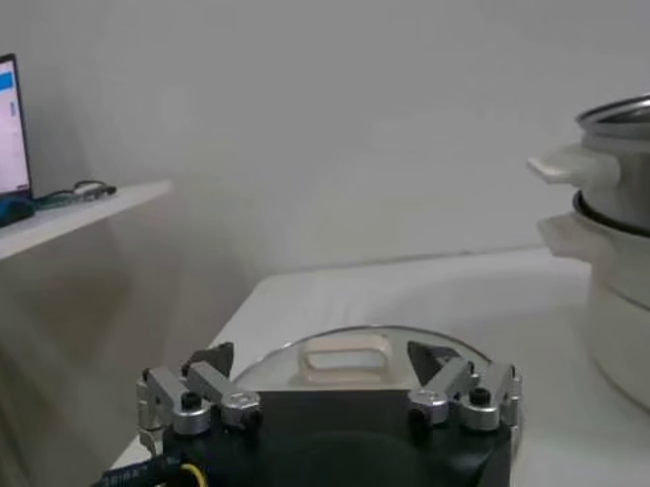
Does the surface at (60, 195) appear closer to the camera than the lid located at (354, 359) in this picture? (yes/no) no
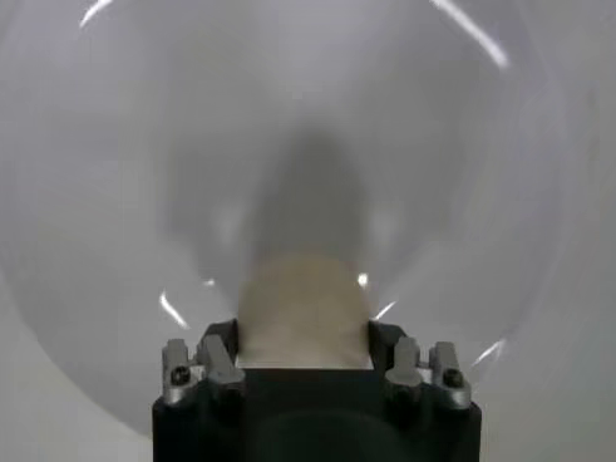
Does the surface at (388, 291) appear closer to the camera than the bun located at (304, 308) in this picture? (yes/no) no
